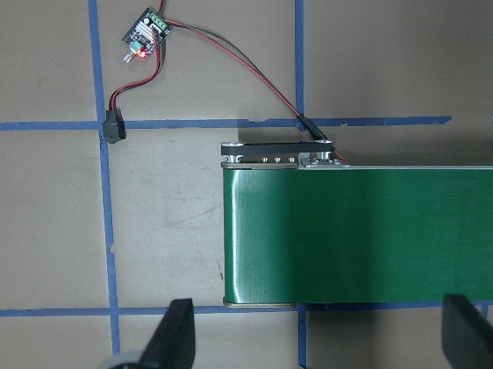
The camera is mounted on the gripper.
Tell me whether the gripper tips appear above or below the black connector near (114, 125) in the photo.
below
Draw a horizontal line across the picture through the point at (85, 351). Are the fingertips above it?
yes
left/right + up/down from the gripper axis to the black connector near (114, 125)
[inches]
left by 8.3 inches / up by 2.4 inches
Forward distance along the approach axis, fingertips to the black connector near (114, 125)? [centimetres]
32.0 centimetres
